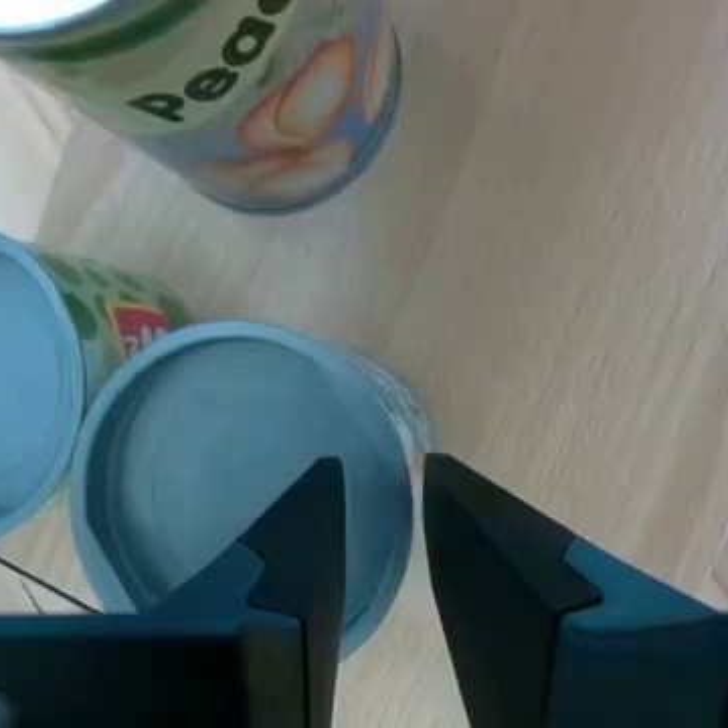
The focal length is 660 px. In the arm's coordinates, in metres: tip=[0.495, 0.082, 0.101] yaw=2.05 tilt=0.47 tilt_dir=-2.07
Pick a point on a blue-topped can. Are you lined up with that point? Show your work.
Blue-topped can: pixel (233, 456)
Going straight down, the gripper lands at: (381, 483)
Offset right in the image ≈ -0.027 m
Offset up in the image ≈ 0.004 m
Image right, in the arm's axes = (cos(yaw), sin(yaw)) = (cos(2.05), sin(2.05)) = (-0.461, 0.887)
Image up, in the arm's axes = (-sin(yaw), cos(yaw)) = (-0.887, -0.461)
Move = offset right · image right + offset up · image up = -0.027 · (-0.461, 0.887) + 0.004 · (-0.887, -0.461) = (0.009, -0.026) m
New position = tip + move = (0.495, 0.082) + (0.009, -0.026) = (0.504, 0.056) m
Distance to move = √(0.009² + (-0.026)²) = 0.028 m
Lined up (within 0.02 m)? 0.028 ≥ 0.02, so no
